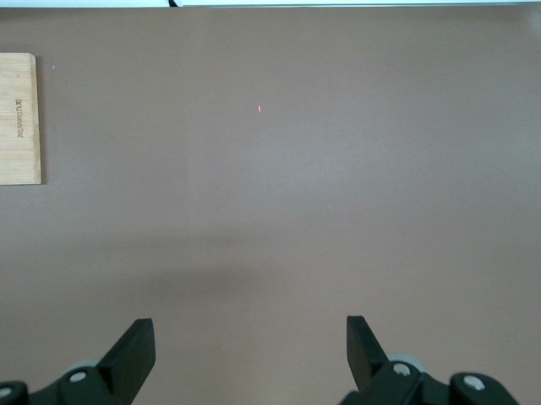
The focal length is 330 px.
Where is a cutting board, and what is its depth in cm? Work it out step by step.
Pixel: (19, 126)
Endpoints: (20, 53), (20, 184)
Size in pixels = 184 - 53 = 131 px
Real size ≈ 23.7 cm
Depth = focal length · real size / size in pixels = 330 · 23.7 / 131 = 59.7 cm
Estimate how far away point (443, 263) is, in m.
0.65
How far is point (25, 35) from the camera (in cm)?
60.4
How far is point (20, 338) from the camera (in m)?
0.62
